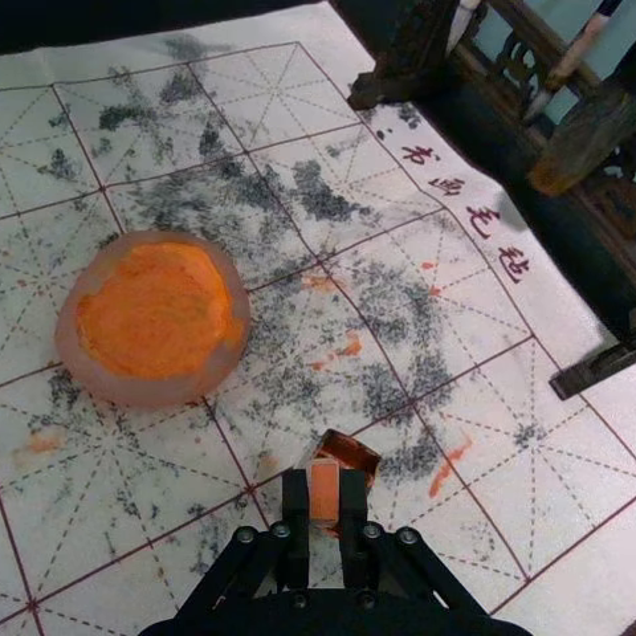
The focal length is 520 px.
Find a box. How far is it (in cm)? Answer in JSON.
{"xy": [353, 452], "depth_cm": 22.0}
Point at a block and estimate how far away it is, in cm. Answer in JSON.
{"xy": [325, 488], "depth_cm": 15.2}
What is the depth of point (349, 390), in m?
0.276
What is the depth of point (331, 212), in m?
0.341
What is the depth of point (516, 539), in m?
0.255
